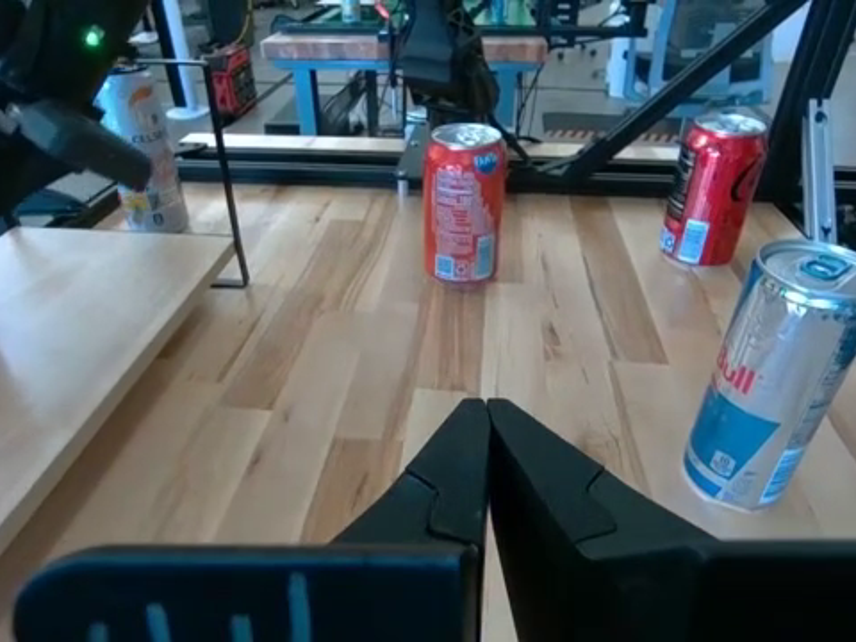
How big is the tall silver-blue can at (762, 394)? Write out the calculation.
Physical size ≈ 14.2 cm
Edges: (711, 498), (837, 246)
Apparent size = √((837 - 711)² + (498 - 246)²) = 282 px
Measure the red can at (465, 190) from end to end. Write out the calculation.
Physical size ≈ 12.5 cm
Edges: (465, 123), (465, 280)
Apparent size = 280 - 123 = 157 px
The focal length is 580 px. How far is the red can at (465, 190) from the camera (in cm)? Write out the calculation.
Distance = focal length × physical size / apparent size = 580 × 12.5 / 157 = 46.2 cm
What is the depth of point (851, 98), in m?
3.486
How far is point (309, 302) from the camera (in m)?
0.480
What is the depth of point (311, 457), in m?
0.341
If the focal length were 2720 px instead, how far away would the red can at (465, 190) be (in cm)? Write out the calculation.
Distance = focal length × physical size / apparent size = 2720 × 12.5 / 157 = 216.6 cm
